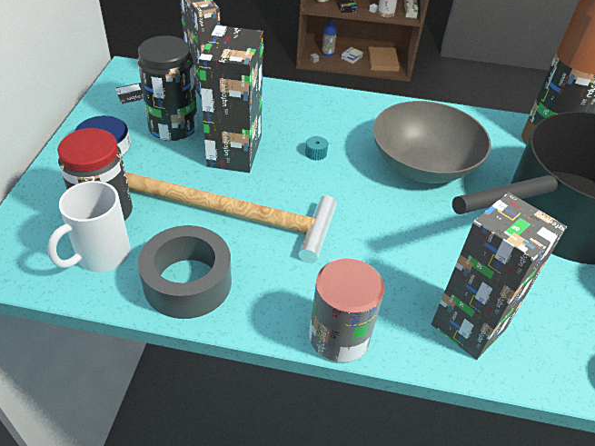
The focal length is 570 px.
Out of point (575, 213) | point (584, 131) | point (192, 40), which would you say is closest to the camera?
point (575, 213)

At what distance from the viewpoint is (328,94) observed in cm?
105.9

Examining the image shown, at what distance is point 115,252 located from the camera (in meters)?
0.731

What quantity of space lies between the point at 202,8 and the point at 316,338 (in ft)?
1.828

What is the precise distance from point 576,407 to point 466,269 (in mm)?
208

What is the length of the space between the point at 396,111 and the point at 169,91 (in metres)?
0.367

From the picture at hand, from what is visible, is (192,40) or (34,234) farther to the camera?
(192,40)

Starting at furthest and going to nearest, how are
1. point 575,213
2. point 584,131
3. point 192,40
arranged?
point 192,40
point 584,131
point 575,213

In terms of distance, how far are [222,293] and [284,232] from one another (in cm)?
14.9

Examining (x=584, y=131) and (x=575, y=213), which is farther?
(x=584, y=131)

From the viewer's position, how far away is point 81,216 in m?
0.746

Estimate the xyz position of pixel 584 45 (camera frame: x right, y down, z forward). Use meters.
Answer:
(0.409, -0.253, 0.836)

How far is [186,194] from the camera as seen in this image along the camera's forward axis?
0.821 meters

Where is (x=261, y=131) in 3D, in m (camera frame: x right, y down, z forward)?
(-0.060, -0.152, 0.947)

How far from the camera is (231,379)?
1.604 m

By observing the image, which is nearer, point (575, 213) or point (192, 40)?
point (575, 213)

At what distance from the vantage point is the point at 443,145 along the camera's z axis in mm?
956

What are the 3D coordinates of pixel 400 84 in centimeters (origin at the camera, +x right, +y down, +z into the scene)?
(47.9, -64.5, 270.3)

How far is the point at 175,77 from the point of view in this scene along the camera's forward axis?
853mm

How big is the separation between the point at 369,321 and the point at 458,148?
17.14 inches

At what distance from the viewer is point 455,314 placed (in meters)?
0.674

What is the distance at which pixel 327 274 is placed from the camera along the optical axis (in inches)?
24.52

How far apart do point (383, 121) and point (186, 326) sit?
46.8cm
